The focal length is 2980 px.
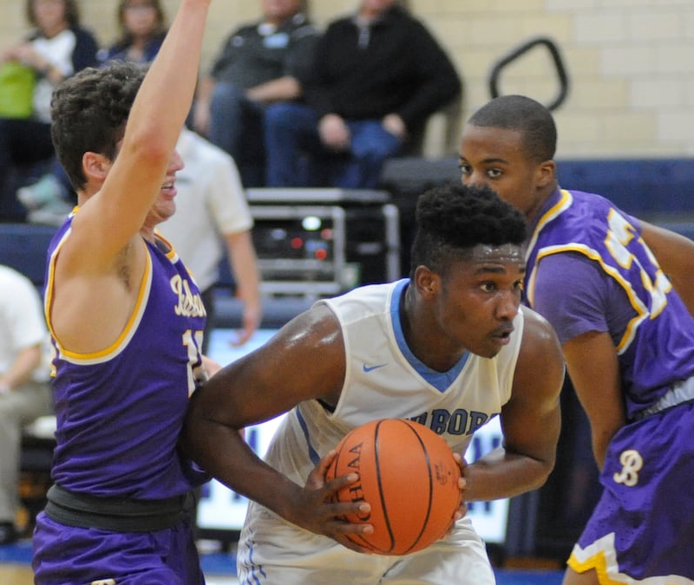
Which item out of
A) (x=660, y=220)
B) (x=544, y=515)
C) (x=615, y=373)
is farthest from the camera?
(x=660, y=220)

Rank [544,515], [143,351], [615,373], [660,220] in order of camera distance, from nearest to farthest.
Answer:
[143,351], [615,373], [544,515], [660,220]

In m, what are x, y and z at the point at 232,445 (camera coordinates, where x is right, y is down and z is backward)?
(-0.23, 0.31, -6.10)

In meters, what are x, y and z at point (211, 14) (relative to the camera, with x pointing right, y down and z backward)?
(-1.05, -2.15, -23.05)

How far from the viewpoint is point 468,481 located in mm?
6239

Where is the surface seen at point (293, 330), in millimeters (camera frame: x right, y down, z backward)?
(-112, 80, -6265)

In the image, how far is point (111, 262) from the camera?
5760 millimetres

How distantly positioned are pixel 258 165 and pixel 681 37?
10.1 feet

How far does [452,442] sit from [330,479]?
74 cm

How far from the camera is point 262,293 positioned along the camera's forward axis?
713 inches

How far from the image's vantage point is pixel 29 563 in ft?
49.7

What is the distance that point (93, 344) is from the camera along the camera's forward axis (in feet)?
19.2

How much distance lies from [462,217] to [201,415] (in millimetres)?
677

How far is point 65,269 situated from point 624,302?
5.88ft

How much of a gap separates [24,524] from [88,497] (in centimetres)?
1107

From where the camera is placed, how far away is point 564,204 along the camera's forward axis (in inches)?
287

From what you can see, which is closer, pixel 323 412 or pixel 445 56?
pixel 323 412

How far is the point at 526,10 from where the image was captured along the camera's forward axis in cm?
2139

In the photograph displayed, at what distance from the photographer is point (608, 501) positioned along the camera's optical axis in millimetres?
7235

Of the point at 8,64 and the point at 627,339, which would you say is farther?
the point at 8,64

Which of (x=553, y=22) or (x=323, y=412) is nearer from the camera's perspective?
(x=323, y=412)

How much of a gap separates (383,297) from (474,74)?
49.7ft

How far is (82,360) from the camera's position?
590cm
